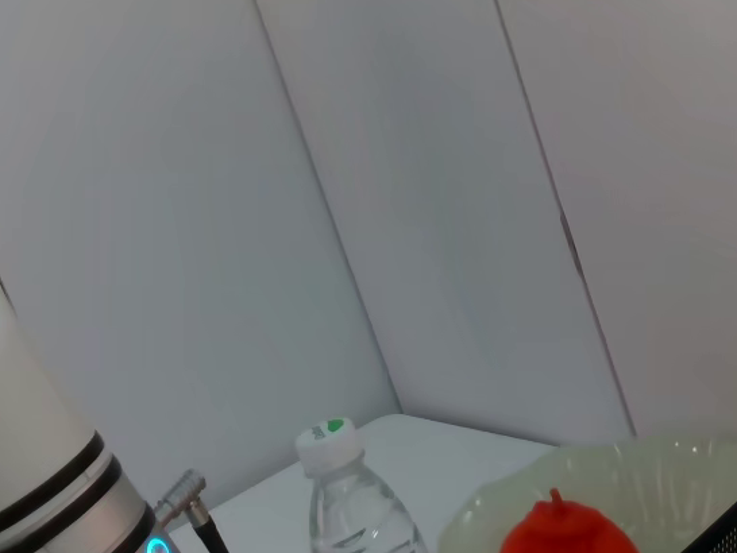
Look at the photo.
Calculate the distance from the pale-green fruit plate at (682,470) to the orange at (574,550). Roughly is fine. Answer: 5 inches.
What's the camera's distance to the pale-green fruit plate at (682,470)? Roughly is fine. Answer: 22 inches.
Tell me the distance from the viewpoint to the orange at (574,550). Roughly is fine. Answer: 18 inches.
